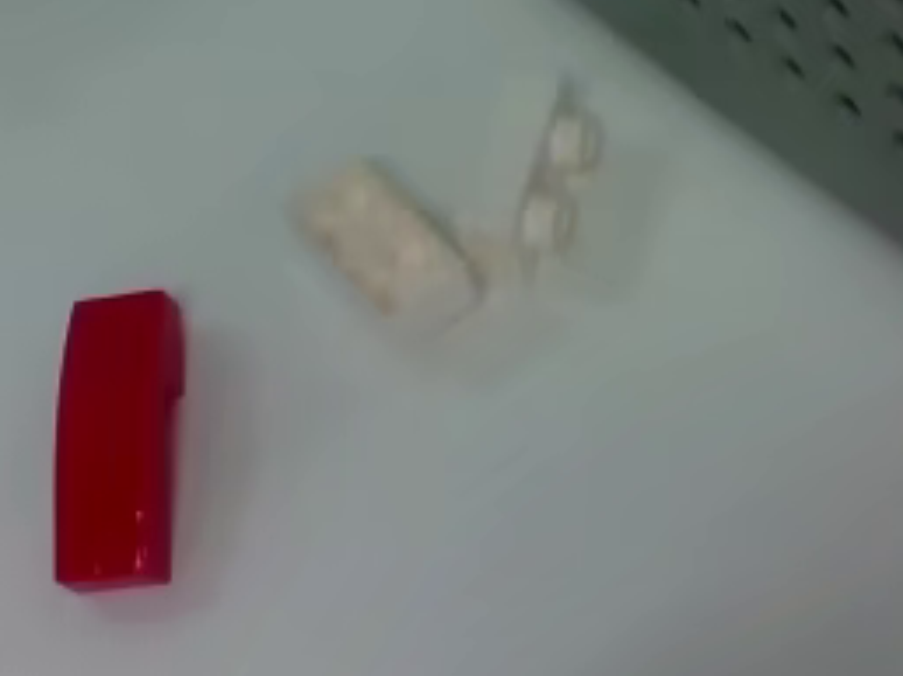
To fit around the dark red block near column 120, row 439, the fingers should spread 0.7 inches.
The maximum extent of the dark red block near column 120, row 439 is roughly 1.8 inches.
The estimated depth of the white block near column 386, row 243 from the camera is 13.1 inches.
